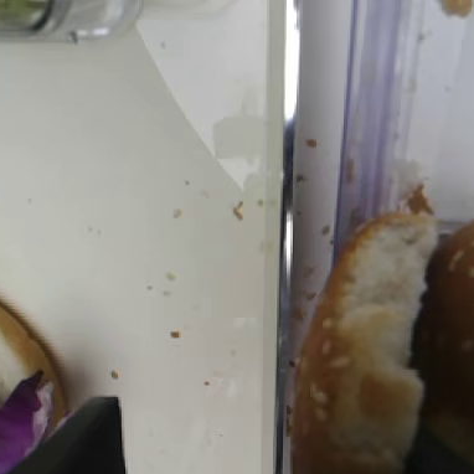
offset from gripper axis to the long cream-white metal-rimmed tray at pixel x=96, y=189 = left 4.5 cm and up 3.2 cm
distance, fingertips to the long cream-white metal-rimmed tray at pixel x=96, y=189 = 10.0 cm
